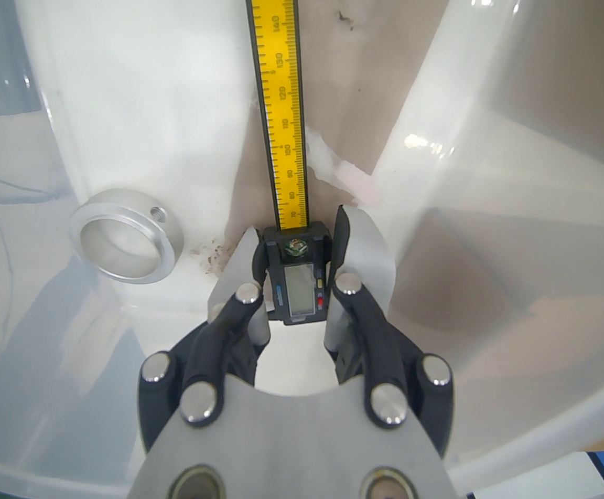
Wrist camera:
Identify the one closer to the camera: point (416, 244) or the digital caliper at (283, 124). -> The digital caliper at (283, 124).
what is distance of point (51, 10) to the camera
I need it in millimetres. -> Around 66 mm.
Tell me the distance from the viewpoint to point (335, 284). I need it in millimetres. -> Around 89 mm.
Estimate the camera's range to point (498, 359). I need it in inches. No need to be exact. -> Around 3 in.
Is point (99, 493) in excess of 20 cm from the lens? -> Nope.
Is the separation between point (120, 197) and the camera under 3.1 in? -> Nope.
